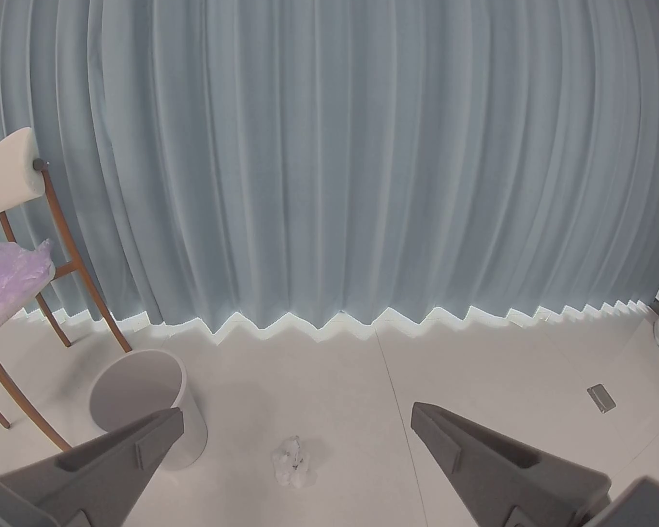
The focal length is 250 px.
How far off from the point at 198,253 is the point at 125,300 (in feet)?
1.563

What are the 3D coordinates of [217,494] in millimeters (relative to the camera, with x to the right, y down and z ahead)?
(-233, 502, 374)

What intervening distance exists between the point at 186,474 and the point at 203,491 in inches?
2.51

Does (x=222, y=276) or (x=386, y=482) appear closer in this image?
(x=386, y=482)

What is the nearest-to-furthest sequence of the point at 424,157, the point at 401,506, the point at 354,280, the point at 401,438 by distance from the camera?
the point at 401,506 < the point at 401,438 < the point at 424,157 < the point at 354,280

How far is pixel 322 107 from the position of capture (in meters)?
0.543

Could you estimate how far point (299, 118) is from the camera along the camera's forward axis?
588 millimetres

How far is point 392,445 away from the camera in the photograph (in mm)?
503

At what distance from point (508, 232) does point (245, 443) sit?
0.985 meters

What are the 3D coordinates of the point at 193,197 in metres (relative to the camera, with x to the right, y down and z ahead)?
(-0.377, -0.192, 0.636)

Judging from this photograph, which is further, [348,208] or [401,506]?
[348,208]

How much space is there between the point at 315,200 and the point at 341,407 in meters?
0.557

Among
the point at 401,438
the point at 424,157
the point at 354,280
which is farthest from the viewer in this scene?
the point at 354,280

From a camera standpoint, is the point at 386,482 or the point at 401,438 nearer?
the point at 386,482

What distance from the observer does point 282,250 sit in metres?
0.788

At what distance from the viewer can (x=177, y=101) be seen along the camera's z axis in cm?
50.7

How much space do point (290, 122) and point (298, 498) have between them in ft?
2.907

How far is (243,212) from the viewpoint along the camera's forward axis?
686 millimetres

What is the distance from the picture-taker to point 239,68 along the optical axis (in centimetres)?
48.2

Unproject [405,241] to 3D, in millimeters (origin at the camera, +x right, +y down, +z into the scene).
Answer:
(237, -69, 775)

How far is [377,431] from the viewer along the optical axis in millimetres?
537

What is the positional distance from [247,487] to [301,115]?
34.78 inches

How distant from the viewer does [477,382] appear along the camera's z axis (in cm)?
64.9
